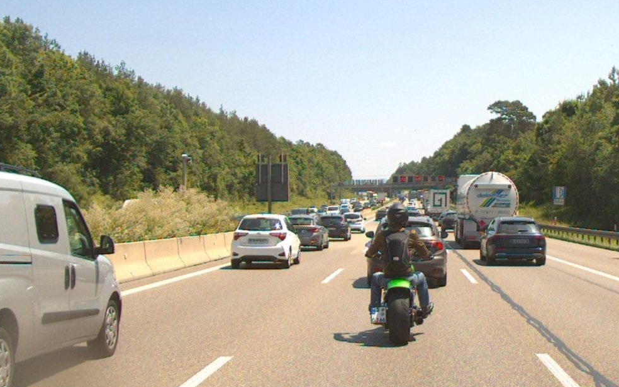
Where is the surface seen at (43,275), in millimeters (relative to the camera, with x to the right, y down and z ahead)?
(-2288, 677, 9119)

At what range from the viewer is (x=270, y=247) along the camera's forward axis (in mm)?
28637

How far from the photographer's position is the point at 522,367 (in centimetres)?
1021

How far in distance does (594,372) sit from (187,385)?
394 centimetres

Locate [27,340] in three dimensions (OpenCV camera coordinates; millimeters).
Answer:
(-2341, 1168, 8798)

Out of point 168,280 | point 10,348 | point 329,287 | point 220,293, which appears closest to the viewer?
point 10,348

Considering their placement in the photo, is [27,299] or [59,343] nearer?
[27,299]

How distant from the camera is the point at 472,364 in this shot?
10.4 m

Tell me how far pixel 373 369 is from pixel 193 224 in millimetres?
22370

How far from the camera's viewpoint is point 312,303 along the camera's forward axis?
17778mm

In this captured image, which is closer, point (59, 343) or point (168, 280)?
point (59, 343)

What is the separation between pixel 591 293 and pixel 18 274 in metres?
13.6

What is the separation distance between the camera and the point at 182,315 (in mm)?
15737

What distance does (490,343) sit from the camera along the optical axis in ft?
39.8

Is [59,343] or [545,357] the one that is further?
[545,357]

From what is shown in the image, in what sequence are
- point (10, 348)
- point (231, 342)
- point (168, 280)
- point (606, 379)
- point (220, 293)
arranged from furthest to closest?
point (168, 280) > point (220, 293) > point (231, 342) > point (606, 379) > point (10, 348)

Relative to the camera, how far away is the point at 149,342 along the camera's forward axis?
1261 centimetres

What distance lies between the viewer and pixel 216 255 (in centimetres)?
3386

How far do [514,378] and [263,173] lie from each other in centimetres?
4794

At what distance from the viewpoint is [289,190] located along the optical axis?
57.1 meters

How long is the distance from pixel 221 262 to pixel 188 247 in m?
2.09

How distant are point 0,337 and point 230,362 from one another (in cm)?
299

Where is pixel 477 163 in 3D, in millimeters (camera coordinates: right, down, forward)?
(7577, -1320, 45324)
